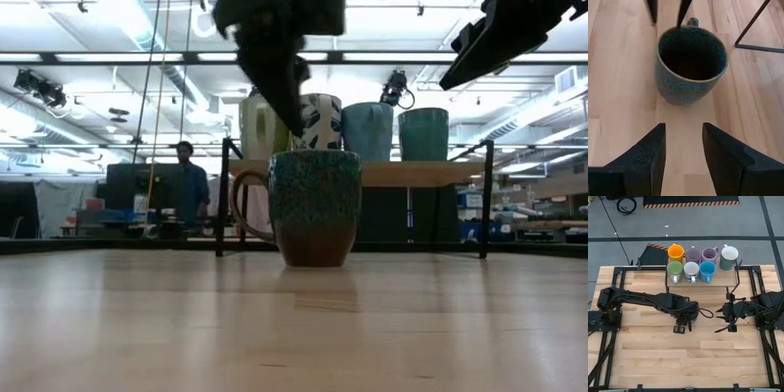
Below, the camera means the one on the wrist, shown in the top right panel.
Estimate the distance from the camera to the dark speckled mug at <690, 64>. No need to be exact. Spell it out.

Thirty centimetres

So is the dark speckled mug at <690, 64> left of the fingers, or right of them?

Right

